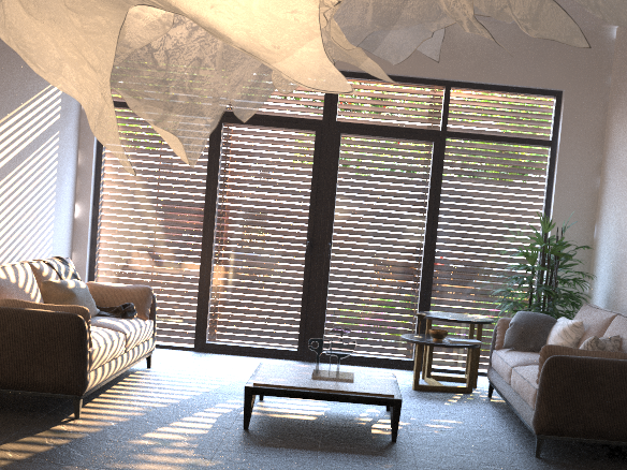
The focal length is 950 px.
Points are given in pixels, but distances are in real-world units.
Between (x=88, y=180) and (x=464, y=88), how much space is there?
3.82 m

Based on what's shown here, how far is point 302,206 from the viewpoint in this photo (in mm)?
9628

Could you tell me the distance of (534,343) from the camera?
7.72m

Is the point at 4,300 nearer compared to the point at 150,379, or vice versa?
the point at 4,300

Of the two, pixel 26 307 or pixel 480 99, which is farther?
pixel 480 99

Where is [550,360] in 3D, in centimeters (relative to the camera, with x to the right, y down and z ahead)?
(154, 81, 606)

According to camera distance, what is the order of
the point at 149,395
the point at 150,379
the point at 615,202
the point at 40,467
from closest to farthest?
the point at 40,467, the point at 149,395, the point at 150,379, the point at 615,202

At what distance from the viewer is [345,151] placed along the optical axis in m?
9.61

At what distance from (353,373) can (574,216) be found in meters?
3.57

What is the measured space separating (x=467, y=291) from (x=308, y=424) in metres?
3.48

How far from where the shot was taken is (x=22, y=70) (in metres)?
7.84

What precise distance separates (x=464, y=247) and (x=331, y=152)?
164 cm

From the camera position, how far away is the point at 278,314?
9654mm

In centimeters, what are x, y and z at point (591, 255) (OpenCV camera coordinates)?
(276, 21, 934)

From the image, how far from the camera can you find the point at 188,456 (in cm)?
545

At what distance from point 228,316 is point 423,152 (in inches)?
101

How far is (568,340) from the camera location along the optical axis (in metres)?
7.49

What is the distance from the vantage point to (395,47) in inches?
58.9

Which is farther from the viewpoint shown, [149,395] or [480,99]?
[480,99]

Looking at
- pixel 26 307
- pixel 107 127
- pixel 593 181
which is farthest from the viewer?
pixel 593 181

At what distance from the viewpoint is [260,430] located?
20.5 feet

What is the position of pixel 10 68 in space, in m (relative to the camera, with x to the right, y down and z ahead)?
(-2.33, -1.28, 7.59)

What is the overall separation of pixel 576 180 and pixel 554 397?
3.82 m
